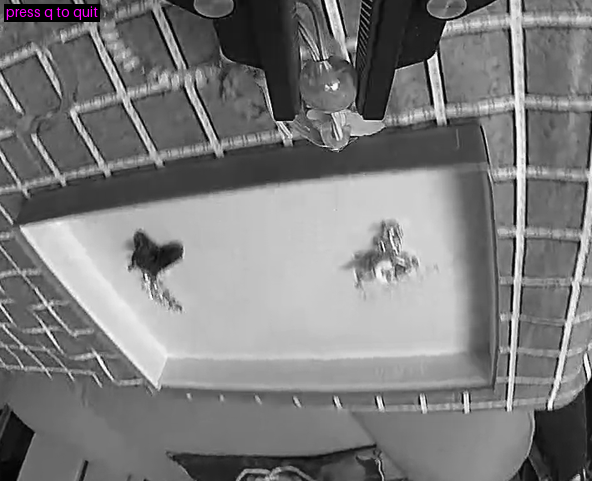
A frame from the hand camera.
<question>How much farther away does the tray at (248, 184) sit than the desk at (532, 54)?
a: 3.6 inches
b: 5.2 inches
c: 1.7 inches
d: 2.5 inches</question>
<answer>c</answer>
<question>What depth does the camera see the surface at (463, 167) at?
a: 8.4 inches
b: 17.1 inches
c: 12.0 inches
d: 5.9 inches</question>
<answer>a</answer>
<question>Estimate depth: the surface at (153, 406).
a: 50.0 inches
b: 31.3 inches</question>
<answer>b</answer>
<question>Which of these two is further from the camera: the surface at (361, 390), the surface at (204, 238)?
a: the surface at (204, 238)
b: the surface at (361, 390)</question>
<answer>b</answer>
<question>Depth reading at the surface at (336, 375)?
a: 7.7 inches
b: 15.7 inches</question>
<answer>b</answer>
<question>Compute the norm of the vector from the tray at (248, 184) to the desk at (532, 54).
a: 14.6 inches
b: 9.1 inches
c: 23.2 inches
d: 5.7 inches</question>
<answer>d</answer>
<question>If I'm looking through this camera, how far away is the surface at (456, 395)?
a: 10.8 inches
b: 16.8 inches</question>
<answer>b</answer>
